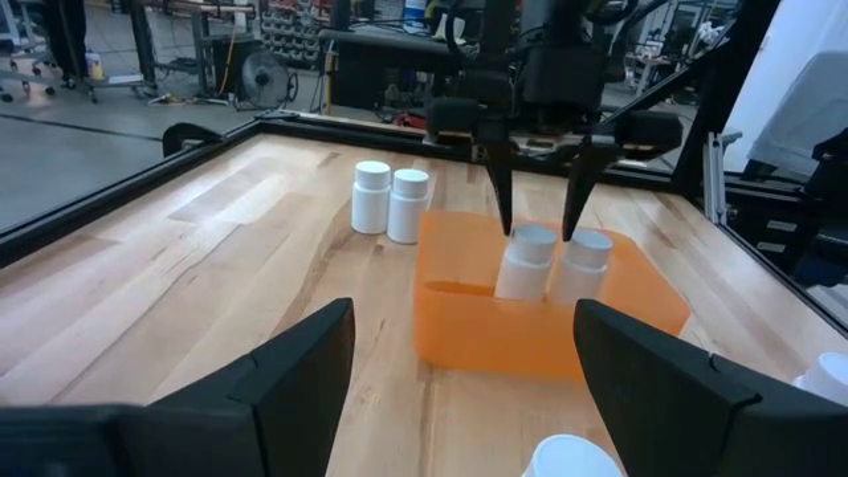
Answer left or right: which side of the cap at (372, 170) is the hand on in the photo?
Right
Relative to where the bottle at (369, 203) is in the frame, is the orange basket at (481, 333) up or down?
Down
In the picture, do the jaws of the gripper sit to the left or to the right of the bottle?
Right
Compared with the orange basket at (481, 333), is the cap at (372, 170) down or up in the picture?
Up
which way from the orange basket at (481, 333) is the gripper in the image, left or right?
Left
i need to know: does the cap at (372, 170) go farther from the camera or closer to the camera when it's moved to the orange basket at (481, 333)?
Closer
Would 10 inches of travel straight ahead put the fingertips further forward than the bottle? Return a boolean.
False
